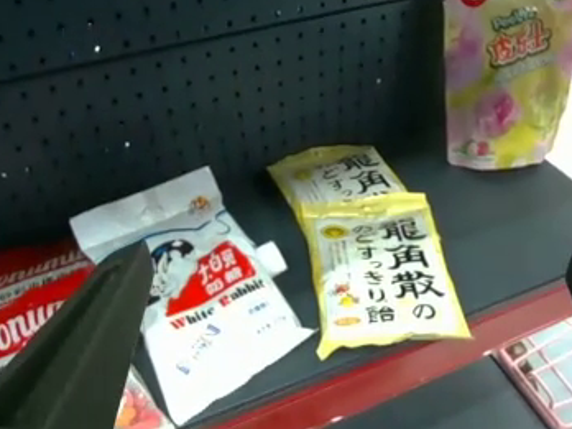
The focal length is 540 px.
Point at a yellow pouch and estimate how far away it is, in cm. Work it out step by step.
Pixel: (387, 299)
Endpoints: (314, 281), (444, 262)
Size in pixels = sqrt((444 - 314)^2 + (281 - 262)^2) = 131 px
True size: about 12.2 cm
Distance from the camera = focal length * true size / size in pixels = 540 * 12.2 / 131 = 50.3 cm
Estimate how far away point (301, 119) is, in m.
0.612
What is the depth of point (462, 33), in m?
0.564
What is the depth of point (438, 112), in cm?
67.6
